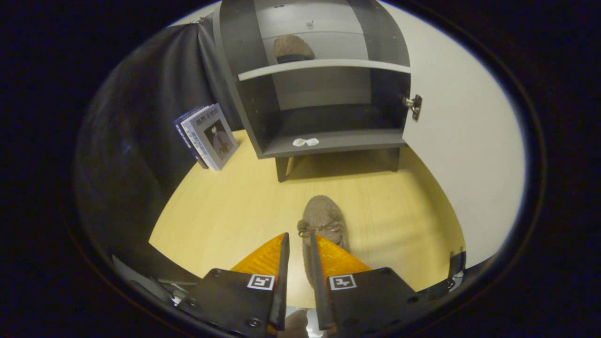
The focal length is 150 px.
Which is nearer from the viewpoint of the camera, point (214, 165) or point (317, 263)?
point (317, 263)

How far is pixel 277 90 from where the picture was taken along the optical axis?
521 millimetres

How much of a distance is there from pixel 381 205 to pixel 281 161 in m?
0.294

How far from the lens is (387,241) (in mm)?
259

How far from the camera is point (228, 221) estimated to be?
35.4 centimetres

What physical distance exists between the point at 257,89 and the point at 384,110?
0.410 meters

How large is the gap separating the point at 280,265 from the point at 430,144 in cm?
32.0

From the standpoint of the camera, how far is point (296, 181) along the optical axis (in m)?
0.427

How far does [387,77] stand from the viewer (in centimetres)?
31.1

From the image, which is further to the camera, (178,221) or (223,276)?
(178,221)

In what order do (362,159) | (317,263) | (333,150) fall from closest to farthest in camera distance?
(317,263), (333,150), (362,159)

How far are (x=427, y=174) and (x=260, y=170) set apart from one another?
541 mm

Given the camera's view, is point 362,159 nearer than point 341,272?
No

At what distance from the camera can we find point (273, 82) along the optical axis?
18.96 inches

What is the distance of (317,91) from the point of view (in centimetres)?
52.5

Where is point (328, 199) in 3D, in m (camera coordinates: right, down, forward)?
(0.047, 0.054, 0.289)

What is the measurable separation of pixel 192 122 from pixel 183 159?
343mm

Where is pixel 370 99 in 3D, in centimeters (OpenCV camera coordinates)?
(27.5, -36.3, 52.8)

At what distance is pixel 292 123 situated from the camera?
449 millimetres

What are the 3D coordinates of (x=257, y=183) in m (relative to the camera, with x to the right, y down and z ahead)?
(-0.141, 0.028, 0.447)

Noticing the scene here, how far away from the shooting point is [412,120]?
25.1 centimetres

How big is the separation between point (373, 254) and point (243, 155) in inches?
22.50

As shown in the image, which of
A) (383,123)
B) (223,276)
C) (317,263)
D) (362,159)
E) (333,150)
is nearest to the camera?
(223,276)
